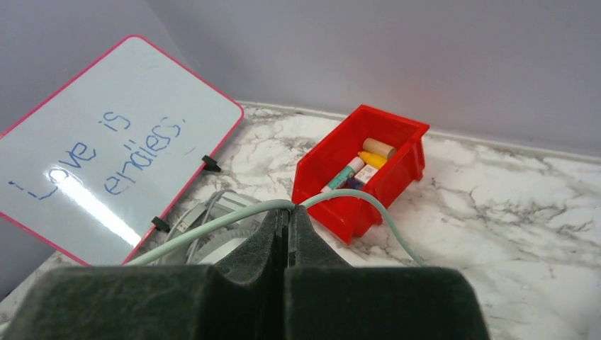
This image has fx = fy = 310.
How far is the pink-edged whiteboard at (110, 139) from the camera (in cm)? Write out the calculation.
True size ≈ 41.7 cm
Edge pixels: (34, 234), (174, 60)
Size in the image = sqrt((174 - 34)^2 + (234 - 60)^2) = 223 px
Distance from the camera = focal length * true size / size in the image = 310 * 41.7 / 223 = 58.0 cm
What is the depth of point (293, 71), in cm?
61.0
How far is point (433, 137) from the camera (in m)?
0.484
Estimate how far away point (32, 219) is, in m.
0.499
